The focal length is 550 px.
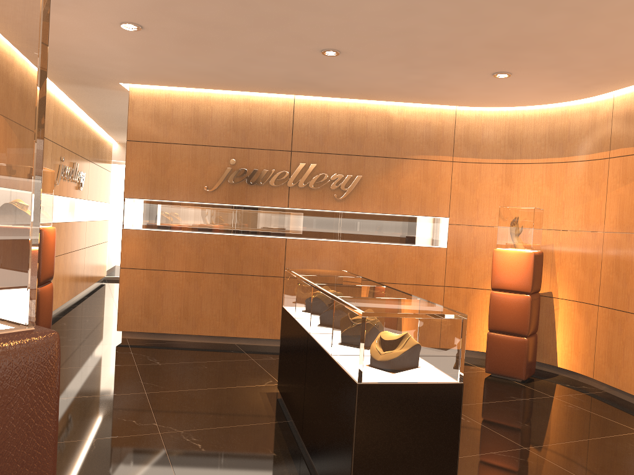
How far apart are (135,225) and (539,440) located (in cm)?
530

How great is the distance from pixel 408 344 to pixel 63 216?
732cm

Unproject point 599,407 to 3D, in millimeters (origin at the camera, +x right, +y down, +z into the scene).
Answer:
(2816, 1703, 5483)

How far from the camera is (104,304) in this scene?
9775mm

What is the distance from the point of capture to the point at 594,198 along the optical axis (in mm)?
6325

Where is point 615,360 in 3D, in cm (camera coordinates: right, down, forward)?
(321, 132, 590)

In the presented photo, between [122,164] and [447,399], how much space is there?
11914mm

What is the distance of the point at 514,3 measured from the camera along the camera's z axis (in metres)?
3.89

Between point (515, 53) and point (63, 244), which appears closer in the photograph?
point (515, 53)

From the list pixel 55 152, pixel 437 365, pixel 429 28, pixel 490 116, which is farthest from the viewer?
pixel 55 152

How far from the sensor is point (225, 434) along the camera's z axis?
4238mm

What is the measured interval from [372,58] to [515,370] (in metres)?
3.80

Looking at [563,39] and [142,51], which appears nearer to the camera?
[563,39]

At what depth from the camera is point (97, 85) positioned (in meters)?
7.20

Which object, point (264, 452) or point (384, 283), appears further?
point (384, 283)

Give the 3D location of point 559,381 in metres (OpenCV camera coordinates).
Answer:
(2.83, 1.68, 6.41)

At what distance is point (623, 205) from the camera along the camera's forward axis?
5.91 meters

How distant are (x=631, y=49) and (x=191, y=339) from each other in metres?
5.88

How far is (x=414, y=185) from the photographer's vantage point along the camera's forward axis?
728 centimetres

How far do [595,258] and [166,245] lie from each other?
524cm

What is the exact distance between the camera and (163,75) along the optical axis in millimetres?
6511

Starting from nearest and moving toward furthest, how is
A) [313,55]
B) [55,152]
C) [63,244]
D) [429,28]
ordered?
[429,28], [313,55], [55,152], [63,244]

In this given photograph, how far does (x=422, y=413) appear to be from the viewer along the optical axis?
2.94m
